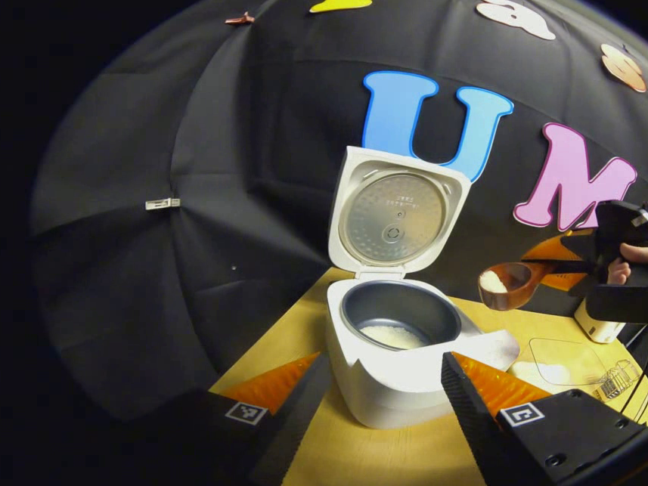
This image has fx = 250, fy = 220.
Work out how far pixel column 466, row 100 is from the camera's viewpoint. That's 14.2 inches.
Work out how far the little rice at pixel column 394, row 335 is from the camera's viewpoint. That's 17.5 inches.
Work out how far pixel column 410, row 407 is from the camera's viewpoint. That's 7.7 inches.
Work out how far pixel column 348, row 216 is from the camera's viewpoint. That's 15.5 inches.
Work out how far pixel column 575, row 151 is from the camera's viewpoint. That's 11.1 inches.
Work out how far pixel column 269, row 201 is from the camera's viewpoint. That's 26.1 inches.
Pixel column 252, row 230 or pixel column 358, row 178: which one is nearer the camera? Pixel column 358, row 178 is nearer.
